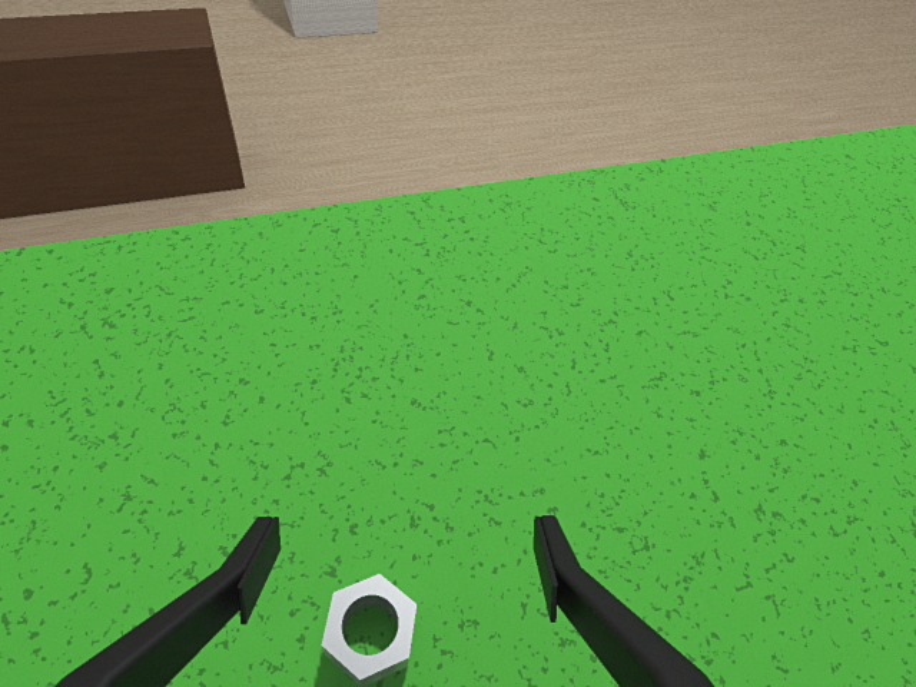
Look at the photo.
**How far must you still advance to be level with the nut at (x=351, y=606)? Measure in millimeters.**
26 mm.

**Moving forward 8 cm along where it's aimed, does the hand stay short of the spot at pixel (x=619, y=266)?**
Yep

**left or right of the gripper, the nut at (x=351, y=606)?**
Left, that's it.

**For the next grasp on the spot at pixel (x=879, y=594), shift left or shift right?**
Right, judging by the image.

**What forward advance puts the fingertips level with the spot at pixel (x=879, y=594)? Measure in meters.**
Roughly 0.049 m ahead of the tips.

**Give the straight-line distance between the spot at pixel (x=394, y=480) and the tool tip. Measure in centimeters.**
I'd put it at 7.5 cm.

